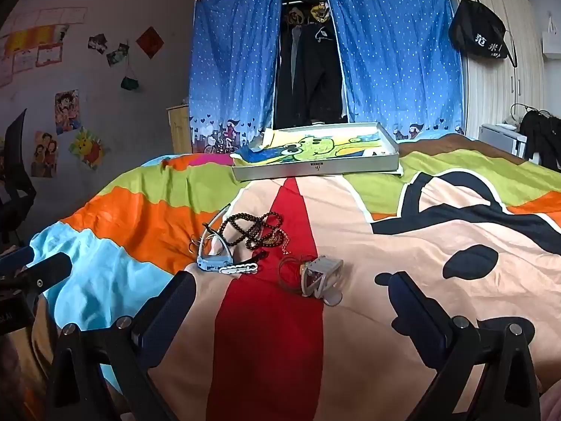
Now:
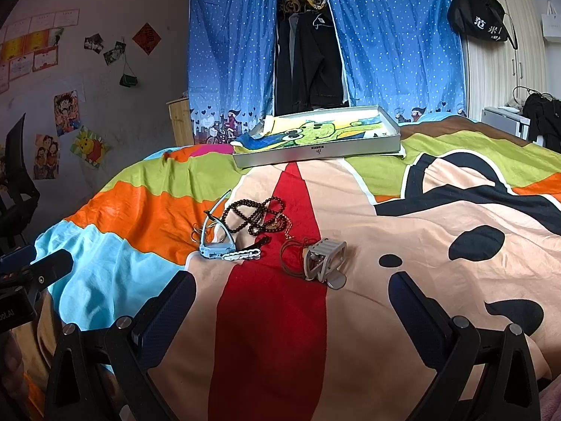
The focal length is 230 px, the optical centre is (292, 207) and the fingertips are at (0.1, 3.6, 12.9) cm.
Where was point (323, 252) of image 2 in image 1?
[321, 270]
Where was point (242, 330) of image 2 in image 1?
[240, 344]
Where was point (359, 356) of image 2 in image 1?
[354, 371]
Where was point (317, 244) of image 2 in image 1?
[315, 261]
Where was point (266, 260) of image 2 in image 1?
[263, 275]
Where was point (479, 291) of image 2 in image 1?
[472, 309]
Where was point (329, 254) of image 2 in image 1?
[326, 272]
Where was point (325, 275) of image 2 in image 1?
[322, 292]
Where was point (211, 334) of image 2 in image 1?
[209, 347]
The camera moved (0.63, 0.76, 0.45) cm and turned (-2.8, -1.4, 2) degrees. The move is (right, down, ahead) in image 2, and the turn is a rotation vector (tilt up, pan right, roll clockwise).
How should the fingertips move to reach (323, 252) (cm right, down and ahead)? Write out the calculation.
In image 1: (321, 270)
Lens distortion: small
Without the rotation = (321, 270) rotated by (2.8, 1.4, -2) degrees = (328, 257)
Disparity in x = 328 − 323 = 5 px, too small to triangulate
Depth by eye ≈ 25.4 cm
Right of the camera ≈ 3.5 cm
Down from the camera ≈ 5.1 cm
From the fingertips = (right, down, depth) − fingertips = (3.5, 5.1, 25.4) − (0.1, 3.6, 12.9) = (3.4, 1.5, 12.5) cm
Is that point where the fingertips would close? no
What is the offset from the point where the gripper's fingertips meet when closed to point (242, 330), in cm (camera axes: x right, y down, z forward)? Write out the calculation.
In image 1: (240, 344)
Lens distortion: too large to triangulate
Depth by eye ≈ 19.3 cm
Right of the camera ≈ -4.7 cm
Down from the camera ≈ 11.7 cm
From the fingertips = (right, down, depth) − fingertips = (-4.7, 11.7, 19.3) − (0.1, 3.6, 12.9) = (-4.8, 8.1, 6.4) cm
Is that point where the fingertips would close? no
